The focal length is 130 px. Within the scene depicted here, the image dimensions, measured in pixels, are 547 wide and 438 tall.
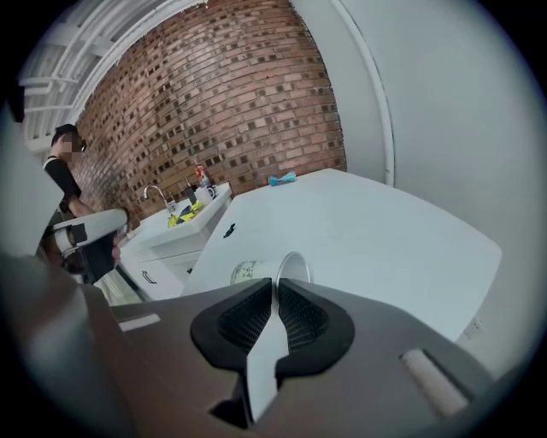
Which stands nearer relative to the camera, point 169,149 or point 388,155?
point 388,155

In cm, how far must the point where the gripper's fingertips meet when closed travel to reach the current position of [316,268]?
11.0

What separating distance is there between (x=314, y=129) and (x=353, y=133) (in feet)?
0.81

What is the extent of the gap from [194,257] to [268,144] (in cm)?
76.2

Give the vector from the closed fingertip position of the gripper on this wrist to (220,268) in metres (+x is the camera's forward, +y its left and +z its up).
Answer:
(0.137, 0.107, -0.056)

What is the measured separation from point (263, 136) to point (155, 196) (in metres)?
0.98

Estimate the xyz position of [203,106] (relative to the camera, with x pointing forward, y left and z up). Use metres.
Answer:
(0.598, 0.447, 0.688)

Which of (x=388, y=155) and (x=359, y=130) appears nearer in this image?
(x=388, y=155)

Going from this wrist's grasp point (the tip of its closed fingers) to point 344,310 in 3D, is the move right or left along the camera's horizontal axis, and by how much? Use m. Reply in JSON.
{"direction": "right", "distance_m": 0.043}

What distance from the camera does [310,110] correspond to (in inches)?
25.91

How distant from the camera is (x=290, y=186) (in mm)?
599

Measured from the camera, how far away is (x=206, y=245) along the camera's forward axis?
1.106 ft

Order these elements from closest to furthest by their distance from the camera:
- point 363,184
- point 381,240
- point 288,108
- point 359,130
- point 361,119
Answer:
point 381,240 < point 363,184 < point 361,119 < point 359,130 < point 288,108

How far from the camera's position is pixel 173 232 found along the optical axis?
0.43 metres

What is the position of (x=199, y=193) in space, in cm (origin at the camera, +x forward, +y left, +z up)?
(67.2, 43.4, 12.7)

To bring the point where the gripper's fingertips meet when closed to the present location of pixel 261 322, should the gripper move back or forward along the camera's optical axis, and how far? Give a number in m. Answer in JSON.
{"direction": "back", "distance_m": 0.020}

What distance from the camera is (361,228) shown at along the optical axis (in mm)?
227

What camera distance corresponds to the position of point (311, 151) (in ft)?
2.57

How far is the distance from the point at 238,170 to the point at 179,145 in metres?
0.45

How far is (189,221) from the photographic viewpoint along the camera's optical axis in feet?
1.40

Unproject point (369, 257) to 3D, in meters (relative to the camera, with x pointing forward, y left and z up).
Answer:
(0.167, -0.146, -0.065)

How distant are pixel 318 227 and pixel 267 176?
2.168 ft

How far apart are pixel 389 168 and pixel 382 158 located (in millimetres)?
77

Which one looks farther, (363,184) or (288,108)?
(288,108)

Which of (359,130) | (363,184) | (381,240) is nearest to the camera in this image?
(381,240)

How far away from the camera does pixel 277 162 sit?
807 mm

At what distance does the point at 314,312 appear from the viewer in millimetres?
63
